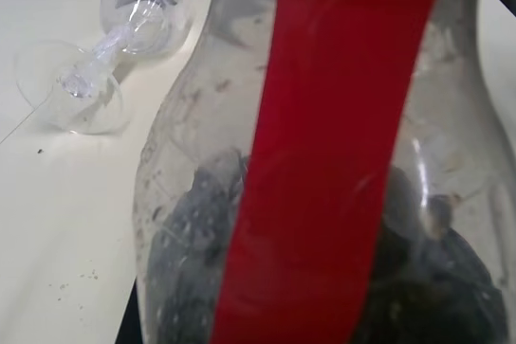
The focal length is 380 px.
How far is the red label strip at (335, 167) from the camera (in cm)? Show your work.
Real span ≈ 4.0 cm
Endpoints: (252, 151), (386, 177)
Span in the image = √((386 - 252)² + (177 - 151)²) = 136 px
Depth = focal length · real span / span in the image = 380 · 4.0 / 136 = 11.2 cm
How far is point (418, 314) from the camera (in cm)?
6.5
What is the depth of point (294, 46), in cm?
11.5
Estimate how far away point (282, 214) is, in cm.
9.3
